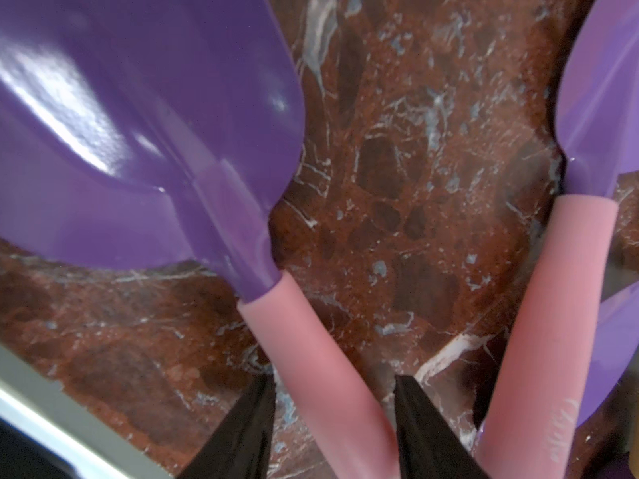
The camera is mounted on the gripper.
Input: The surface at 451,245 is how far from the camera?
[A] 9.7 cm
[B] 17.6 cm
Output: A
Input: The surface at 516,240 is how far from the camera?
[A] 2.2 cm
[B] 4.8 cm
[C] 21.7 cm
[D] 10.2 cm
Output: D
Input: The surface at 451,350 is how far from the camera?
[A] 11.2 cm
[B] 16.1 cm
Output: A
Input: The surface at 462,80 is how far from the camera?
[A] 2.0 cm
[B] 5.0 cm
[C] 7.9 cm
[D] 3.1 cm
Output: C
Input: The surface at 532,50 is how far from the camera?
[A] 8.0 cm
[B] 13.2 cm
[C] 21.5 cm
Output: A
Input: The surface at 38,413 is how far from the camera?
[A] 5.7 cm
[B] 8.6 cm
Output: B
